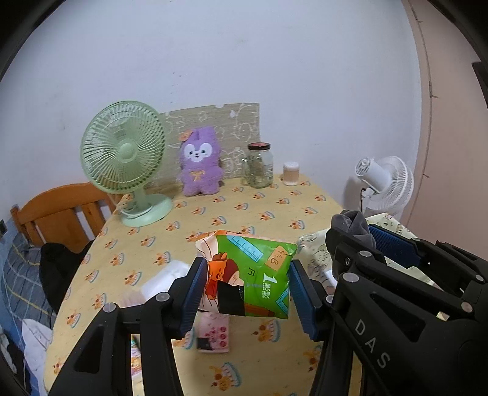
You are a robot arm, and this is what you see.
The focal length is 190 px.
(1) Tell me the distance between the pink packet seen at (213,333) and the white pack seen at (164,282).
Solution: Roughly 9.9cm in a straight line.
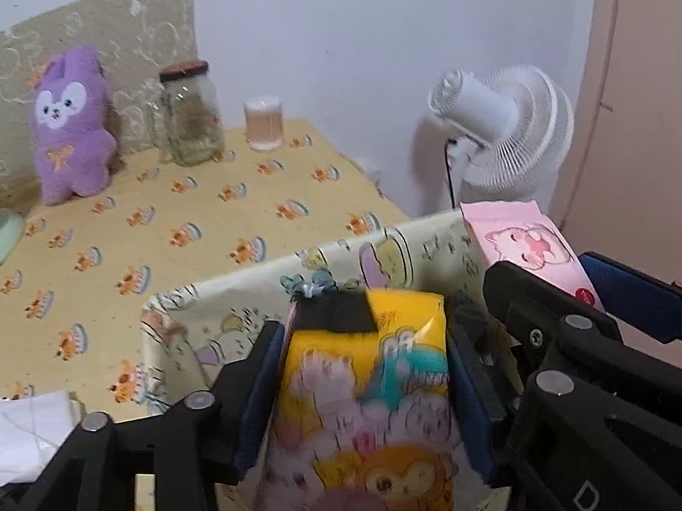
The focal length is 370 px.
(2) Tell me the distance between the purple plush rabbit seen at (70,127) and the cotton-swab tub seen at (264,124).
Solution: Roughly 28.6cm in a straight line.
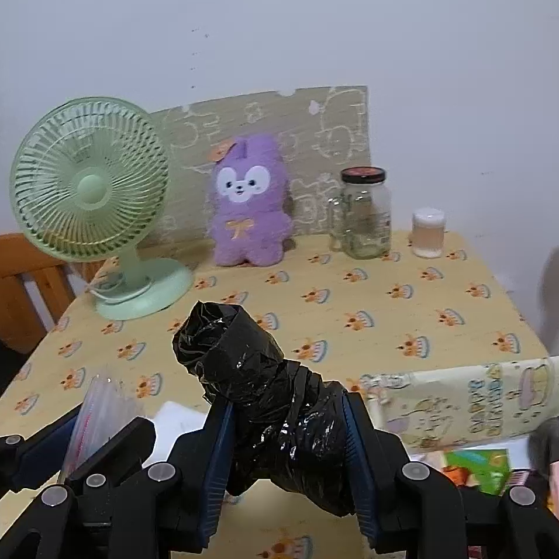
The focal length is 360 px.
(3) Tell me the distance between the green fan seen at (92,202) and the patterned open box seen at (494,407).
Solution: Roughly 45.2cm in a straight line.
